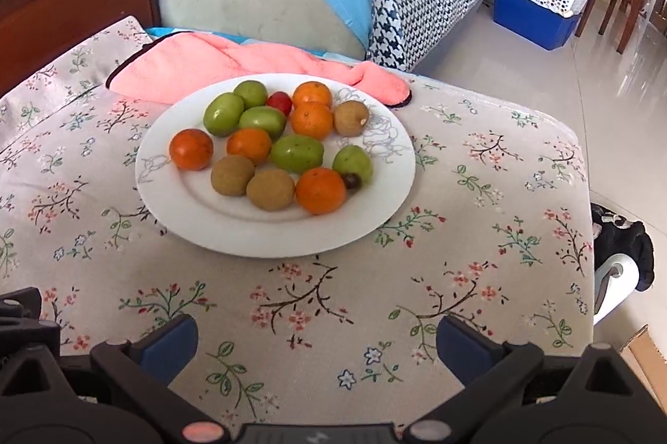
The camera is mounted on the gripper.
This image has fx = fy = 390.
Operator: To reach the orange @ (320, 190), does the pink towel @ (181, 63) need to go left or right, judging by the image?
Robot: right
Operator: Estimate the width of the orange @ (320, 190): is it below 4.9 centimetres? Reply YES or NO.
Robot: YES
Operator: Which way across the photo must the orange @ (320, 190) be dragged so that it reaches the white plate @ (181, 199)? Answer right or left.
Robot: left
Operator: In the image, should the pink towel @ (181, 63) move up or down to reach the orange @ (320, 190)?
Robot: down
